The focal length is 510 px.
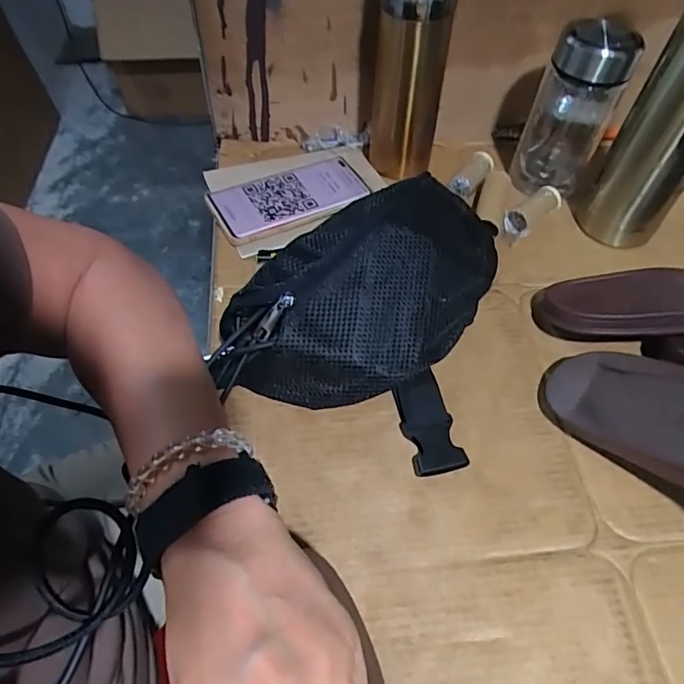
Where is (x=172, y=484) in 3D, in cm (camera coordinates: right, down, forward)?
(-7.7, 6.5, 23.1)

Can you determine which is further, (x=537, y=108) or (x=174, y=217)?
(x=174, y=217)

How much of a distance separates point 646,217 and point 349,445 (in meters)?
0.380

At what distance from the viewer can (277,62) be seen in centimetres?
55.4

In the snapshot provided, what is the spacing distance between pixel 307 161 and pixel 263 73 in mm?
102

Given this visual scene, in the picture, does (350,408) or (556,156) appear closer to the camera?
(350,408)

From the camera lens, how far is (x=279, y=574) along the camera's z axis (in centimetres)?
20.3

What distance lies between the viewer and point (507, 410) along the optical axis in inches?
15.91

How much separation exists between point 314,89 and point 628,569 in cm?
54.4

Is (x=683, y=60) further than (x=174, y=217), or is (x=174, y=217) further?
(x=174, y=217)

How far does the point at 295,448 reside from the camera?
1.234 ft

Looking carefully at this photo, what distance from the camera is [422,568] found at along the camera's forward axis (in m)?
0.333

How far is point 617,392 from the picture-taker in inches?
14.73

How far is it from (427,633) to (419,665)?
1.8 centimetres

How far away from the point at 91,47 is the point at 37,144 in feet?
2.850

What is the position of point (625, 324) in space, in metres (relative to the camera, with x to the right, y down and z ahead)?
(0.232, -0.015, 0.414)

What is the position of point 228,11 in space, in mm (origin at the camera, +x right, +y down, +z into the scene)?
(-112, -326, 501)

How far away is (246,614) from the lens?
18.8cm

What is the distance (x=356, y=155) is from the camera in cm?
60.9

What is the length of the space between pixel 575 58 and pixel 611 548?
424 millimetres

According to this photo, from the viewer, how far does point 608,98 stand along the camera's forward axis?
48.4 cm

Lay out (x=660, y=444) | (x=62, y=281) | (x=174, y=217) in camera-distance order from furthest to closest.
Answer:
(x=174, y=217) → (x=660, y=444) → (x=62, y=281)

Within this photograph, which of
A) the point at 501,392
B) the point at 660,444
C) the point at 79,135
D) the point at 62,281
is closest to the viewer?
the point at 62,281
